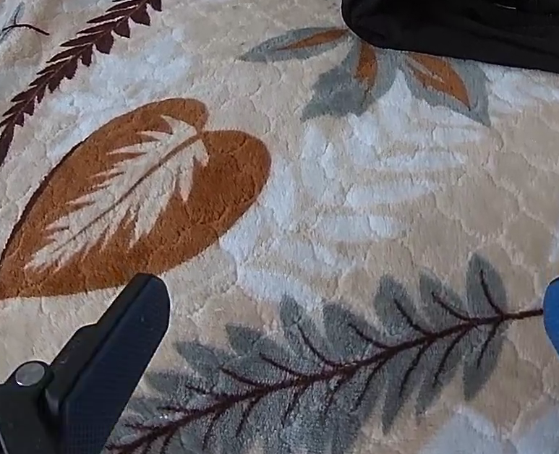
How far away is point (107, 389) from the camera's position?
0.291ft

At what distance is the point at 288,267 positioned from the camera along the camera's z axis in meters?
0.19

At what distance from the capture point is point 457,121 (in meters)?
0.22

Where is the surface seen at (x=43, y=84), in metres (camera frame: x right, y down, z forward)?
(-0.171, -0.090, 0.274)

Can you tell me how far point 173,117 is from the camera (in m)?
0.25

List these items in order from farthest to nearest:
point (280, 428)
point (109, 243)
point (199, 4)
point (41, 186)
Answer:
1. point (199, 4)
2. point (41, 186)
3. point (109, 243)
4. point (280, 428)

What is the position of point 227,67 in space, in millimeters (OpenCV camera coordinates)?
(-35, -98, 266)

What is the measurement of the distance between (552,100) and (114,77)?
0.28m

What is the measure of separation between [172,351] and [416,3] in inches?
9.34

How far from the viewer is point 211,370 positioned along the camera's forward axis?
0.569 ft

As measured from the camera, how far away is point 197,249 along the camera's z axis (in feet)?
0.65

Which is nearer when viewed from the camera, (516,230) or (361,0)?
(516,230)

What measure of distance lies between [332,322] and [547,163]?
0.14 metres

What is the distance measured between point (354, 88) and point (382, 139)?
4.3 centimetres

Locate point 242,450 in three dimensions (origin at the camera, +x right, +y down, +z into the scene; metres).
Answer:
(-0.017, 0.088, 0.160)

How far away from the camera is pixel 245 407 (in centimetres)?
16.6

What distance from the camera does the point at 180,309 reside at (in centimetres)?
18.6

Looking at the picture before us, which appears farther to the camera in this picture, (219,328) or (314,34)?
(314,34)

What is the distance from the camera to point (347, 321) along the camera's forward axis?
175 mm

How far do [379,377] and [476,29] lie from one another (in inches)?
8.54

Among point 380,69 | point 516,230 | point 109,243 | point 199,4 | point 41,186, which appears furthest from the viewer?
point 199,4

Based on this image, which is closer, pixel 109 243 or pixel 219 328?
pixel 219 328

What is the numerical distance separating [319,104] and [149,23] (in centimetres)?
16.2
